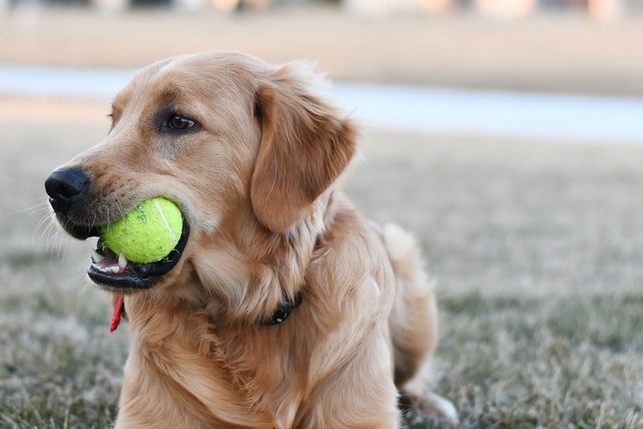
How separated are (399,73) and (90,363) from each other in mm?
24345

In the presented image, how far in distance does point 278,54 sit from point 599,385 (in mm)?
28138

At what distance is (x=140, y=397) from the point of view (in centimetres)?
288

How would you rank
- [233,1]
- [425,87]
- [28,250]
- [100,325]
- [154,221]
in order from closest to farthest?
1. [154,221]
2. [100,325]
3. [28,250]
4. [425,87]
5. [233,1]

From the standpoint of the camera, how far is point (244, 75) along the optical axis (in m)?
3.03

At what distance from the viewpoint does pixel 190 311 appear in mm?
2923

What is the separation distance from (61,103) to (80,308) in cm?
1422

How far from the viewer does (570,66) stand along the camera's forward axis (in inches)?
1095

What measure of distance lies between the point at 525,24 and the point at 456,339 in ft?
124

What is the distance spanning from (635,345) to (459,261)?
1607 mm

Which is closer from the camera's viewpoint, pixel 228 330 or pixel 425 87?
pixel 228 330

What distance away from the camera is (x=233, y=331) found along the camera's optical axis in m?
2.90

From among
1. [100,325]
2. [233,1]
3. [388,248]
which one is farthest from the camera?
[233,1]

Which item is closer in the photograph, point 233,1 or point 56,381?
point 56,381

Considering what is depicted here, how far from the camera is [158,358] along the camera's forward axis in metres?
2.87

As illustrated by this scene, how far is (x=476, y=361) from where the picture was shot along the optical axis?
13.7 feet

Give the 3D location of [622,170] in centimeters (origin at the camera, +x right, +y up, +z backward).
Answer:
(285, 43, -1001)

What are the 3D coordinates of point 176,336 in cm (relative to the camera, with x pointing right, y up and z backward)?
(-41, -35, -289)

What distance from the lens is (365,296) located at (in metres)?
2.99

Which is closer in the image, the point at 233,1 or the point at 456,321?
the point at 456,321

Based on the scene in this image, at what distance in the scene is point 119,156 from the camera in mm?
2795

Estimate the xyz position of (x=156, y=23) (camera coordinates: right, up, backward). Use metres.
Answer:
(-7.18, 8.30, -43.44)

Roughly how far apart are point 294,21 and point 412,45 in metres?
11.2
